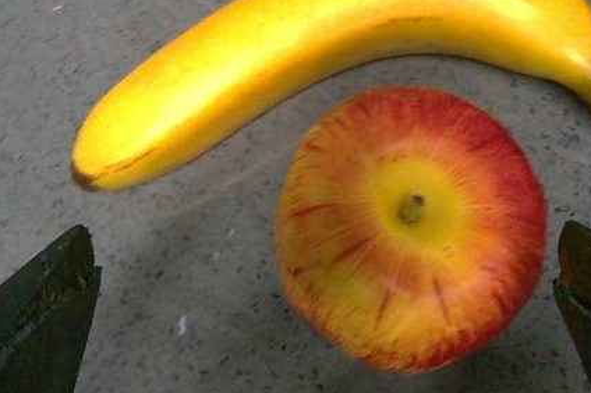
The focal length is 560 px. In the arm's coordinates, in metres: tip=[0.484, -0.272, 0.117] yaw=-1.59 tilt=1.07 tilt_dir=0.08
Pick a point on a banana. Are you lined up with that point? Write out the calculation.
Banana: pixel (349, 43)
Going straight down, the gripper lands at: (320, 268)
Offset right in the image ≈ 0.010 m
Offset up in the image ≈ 0.085 m
Image right, in the arm's axes = (cos(yaw), sin(yaw)) = (cos(-1.59), sin(-1.59)) = (-0.019, -1.000)
Image up, in the arm's axes = (-sin(yaw), cos(yaw)) = (1.000, -0.019)
Move = offset right · image right + offset up · image up = 0.010 · (-0.019, -1.000) + 0.085 · (1.000, -0.019) = (0.085, -0.012) m
New position = tip + move = (0.484, -0.272) + (0.085, -0.012) = (0.569, -0.284) m
Length of the move = √(0.085² + (-0.012)²) = 0.086 m
Lined up (within 0.02 m)? 0.086 ≥ 0.02, so no
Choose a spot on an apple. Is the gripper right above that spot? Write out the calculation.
Apple: pixel (410, 225)
Going straight down, the gripper lands at: (320, 268)
Offset right in the image ≈ 0.020 m
Offset up in the image ≈ 0.009 m
Image right, in the arm's axes = (cos(yaw), sin(yaw)) = (cos(-1.59), sin(-1.59)) = (-0.019, -1.000)
Image up, in the arm's axes = (-sin(yaw), cos(yaw)) = (1.000, -0.019)
Move = offset right · image right + offset up · image up = 0.020 · (-0.019, -1.000) + 0.009 · (1.000, -0.019) = (0.009, -0.020) m
New position = tip + move = (0.484, -0.272) + (0.009, -0.020) = (0.493, -0.292) m
Length of the move = √(0.009² + (-0.020)²) = 0.022 m
Lined up (within 0.02 m)? 0.022 ≥ 0.02, so no
